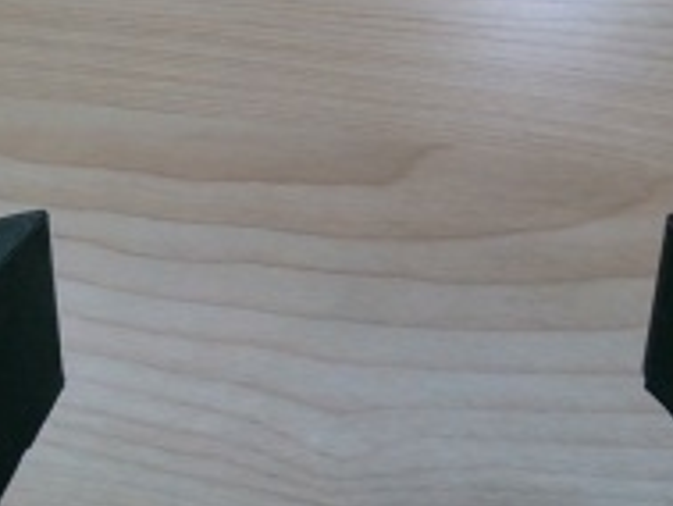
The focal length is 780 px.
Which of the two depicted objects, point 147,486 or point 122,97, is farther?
point 122,97

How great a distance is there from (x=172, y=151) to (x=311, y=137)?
0.109 feet

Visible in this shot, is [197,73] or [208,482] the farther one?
[197,73]

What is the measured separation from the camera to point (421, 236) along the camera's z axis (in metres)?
0.168

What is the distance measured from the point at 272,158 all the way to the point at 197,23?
0.171ft

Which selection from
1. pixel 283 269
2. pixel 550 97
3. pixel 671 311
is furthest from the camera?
pixel 550 97

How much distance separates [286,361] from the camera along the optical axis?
155 millimetres

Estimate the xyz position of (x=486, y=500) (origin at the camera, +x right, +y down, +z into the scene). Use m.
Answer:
(0.026, 0.043, 0.141)

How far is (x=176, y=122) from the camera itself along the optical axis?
0.614ft

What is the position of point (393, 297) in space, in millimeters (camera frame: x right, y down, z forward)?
(11, 9, 161)

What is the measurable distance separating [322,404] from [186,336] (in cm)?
3.1

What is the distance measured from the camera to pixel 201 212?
0.569 ft

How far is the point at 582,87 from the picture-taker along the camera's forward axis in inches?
7.40

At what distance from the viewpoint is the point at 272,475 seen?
5.66 inches

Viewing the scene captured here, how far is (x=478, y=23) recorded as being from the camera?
0.658 feet

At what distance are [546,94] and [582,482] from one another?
3.59 inches

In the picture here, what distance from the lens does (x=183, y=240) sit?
170 millimetres

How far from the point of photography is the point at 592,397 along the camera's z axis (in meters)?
0.150

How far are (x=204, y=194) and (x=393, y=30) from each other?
68 mm

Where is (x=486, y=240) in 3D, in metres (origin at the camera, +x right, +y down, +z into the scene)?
(0.032, -0.003, 0.168)

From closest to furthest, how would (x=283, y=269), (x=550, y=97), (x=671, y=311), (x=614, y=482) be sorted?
(x=671, y=311)
(x=614, y=482)
(x=283, y=269)
(x=550, y=97)

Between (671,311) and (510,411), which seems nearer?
(671,311)

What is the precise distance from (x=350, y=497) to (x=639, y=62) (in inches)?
4.95
